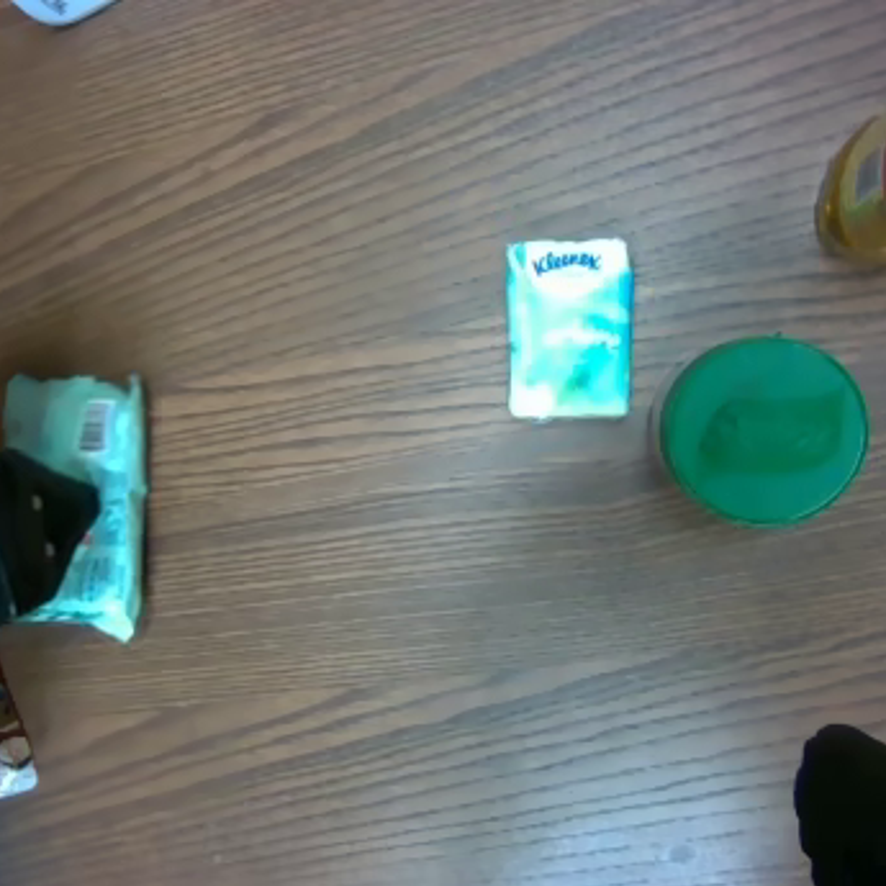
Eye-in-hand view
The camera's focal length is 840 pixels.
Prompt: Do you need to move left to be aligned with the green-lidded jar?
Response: no

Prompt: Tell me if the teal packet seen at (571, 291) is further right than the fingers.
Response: yes

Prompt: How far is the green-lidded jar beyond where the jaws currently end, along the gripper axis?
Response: ~194 mm

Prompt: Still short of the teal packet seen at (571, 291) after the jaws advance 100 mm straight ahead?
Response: yes

